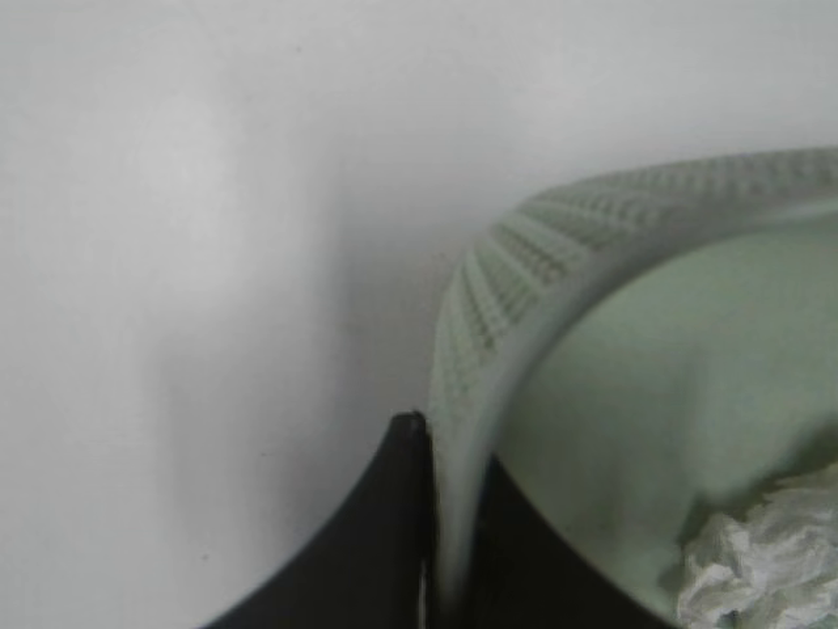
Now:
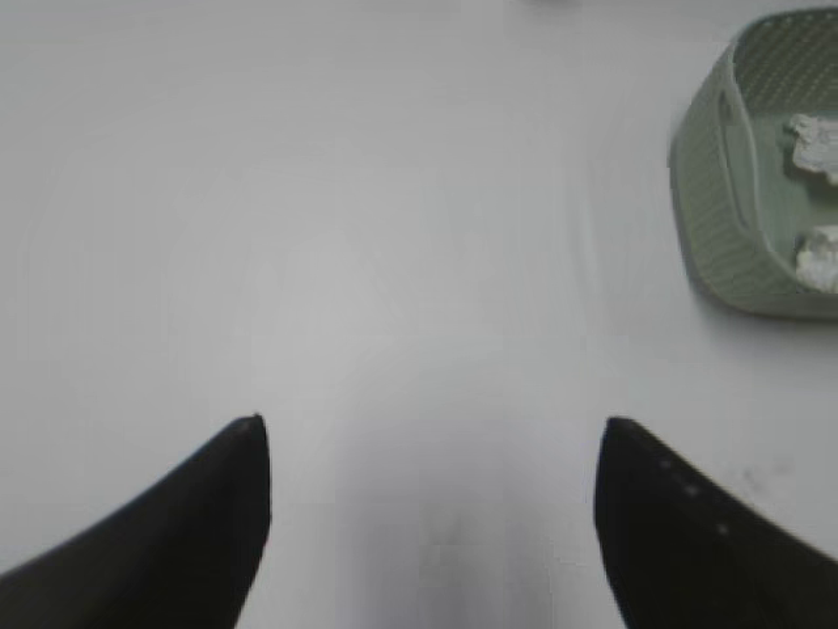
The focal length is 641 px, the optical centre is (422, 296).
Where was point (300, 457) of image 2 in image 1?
out of view
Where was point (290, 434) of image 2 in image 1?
out of view
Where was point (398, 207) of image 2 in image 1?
out of view
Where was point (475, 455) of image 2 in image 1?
out of view
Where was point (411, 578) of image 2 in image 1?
out of view
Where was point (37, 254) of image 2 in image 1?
out of view
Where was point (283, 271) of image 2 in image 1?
out of view
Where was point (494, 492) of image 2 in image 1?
out of view
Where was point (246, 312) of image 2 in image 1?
out of view
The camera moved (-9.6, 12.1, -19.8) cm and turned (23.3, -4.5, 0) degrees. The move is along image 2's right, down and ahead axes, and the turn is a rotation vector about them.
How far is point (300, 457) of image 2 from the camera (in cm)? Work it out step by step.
In image 1: out of view, so can't triangulate
Depth by eye: about 33.8 cm
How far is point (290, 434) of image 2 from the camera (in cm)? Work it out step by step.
In image 1: out of view, so can't triangulate
Depth by eye: about 34.1 cm
